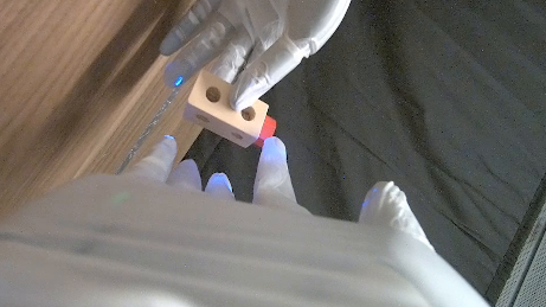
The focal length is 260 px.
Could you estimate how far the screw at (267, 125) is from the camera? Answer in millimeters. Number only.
222
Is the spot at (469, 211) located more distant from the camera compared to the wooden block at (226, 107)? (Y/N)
Y.
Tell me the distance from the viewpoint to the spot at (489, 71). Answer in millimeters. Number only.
782
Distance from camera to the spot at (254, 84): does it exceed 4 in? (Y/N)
Y.
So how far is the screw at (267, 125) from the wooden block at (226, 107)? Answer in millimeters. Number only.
39
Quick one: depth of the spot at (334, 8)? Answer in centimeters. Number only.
19.3
